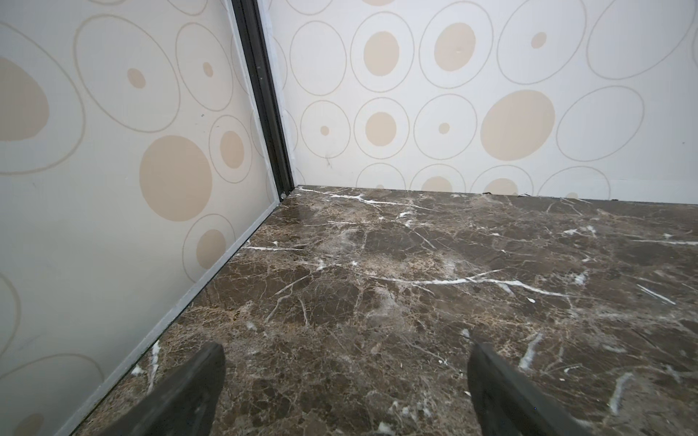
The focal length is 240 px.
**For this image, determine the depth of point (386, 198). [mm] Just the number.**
438

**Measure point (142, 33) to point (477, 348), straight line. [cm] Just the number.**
40.4

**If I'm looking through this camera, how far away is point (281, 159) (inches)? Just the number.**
19.8

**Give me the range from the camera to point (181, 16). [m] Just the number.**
0.312

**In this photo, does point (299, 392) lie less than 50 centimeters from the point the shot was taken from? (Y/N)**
Y

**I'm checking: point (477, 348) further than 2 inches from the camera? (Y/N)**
Y

